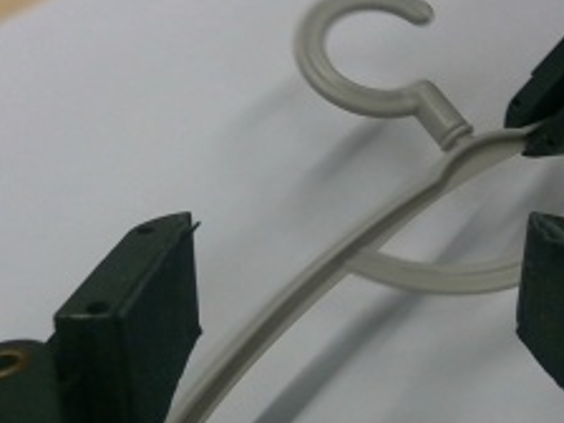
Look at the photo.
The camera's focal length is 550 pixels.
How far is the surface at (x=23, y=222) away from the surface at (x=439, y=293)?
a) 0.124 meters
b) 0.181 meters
b

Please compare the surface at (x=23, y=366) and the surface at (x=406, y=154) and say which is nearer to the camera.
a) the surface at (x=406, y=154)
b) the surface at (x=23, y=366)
b

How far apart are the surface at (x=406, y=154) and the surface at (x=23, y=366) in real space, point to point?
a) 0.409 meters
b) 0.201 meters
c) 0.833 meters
b

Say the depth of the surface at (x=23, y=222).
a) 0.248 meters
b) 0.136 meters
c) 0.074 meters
a

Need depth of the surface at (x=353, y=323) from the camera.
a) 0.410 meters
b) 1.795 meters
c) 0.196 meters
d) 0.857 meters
c

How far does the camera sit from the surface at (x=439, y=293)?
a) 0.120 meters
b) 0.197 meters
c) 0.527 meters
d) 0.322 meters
b

